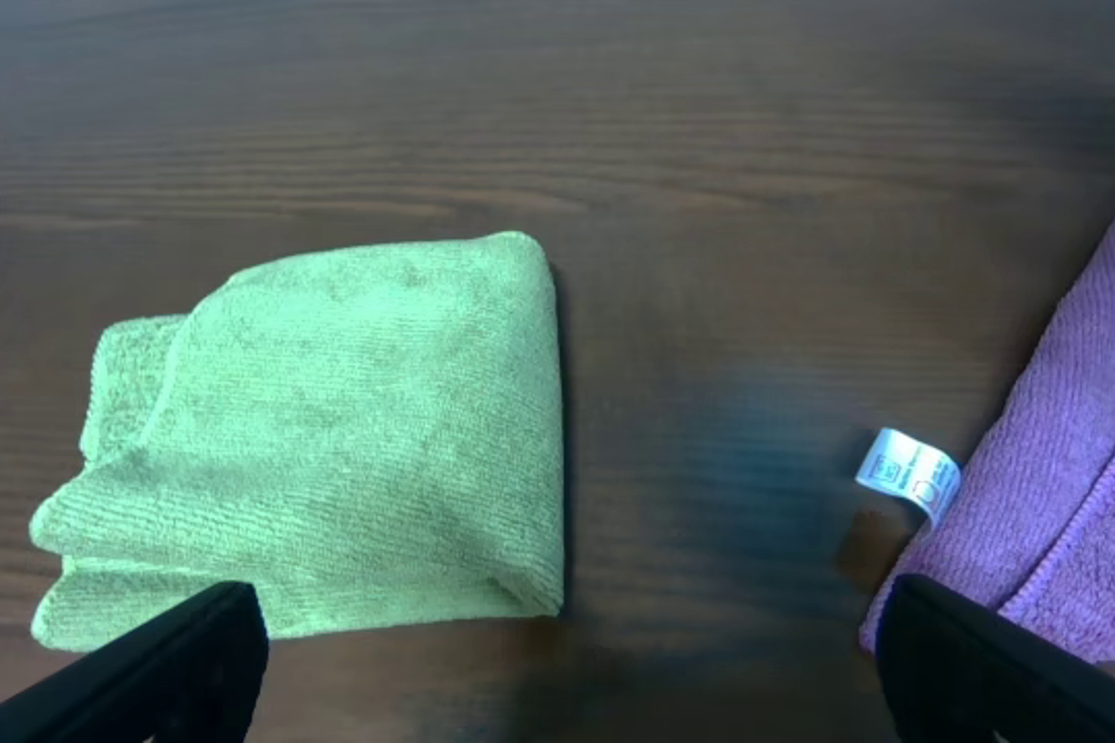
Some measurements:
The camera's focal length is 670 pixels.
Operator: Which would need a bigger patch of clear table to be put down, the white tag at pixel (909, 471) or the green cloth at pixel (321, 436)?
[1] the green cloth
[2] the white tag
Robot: [1] the green cloth
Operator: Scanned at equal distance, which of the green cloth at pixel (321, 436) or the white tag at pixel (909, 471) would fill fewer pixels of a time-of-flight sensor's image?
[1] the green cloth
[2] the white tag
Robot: [2] the white tag
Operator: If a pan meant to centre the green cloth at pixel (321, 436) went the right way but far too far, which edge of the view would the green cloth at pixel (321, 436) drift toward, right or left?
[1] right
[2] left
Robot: [1] right
